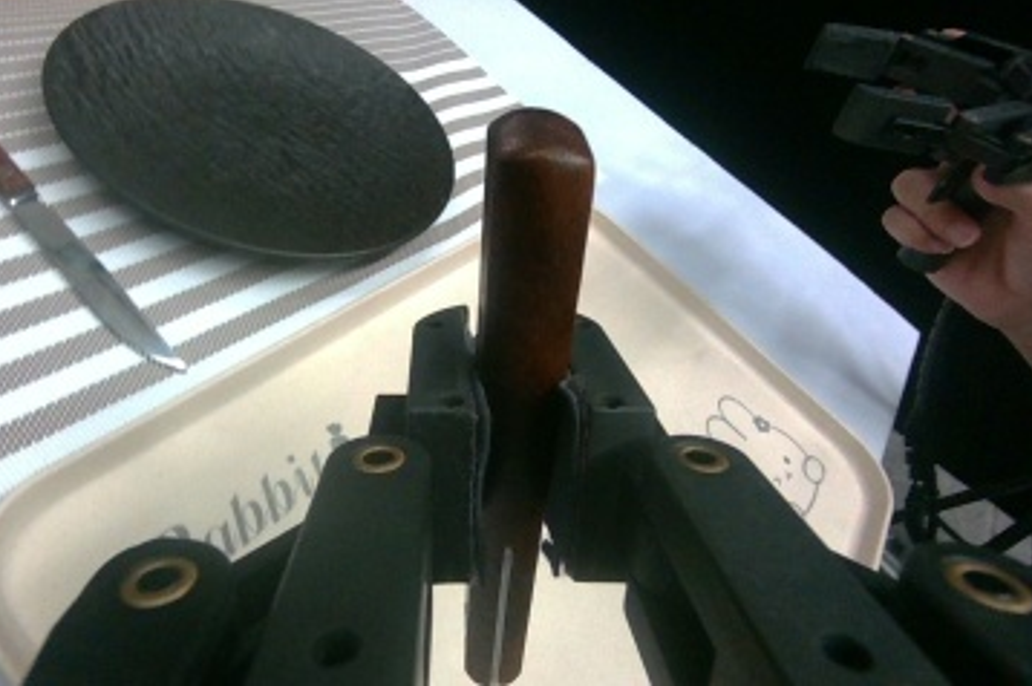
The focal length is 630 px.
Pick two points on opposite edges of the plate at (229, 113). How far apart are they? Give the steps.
Physical span ~ 20.1 cm
Edge pixels: (45, 60), (447, 194)
Span in the image = sqrt((447 - 45)**2 + (194 - 60)**2) = 424 px
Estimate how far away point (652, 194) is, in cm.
48.6
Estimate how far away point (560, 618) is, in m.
0.25
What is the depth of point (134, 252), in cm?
27.3
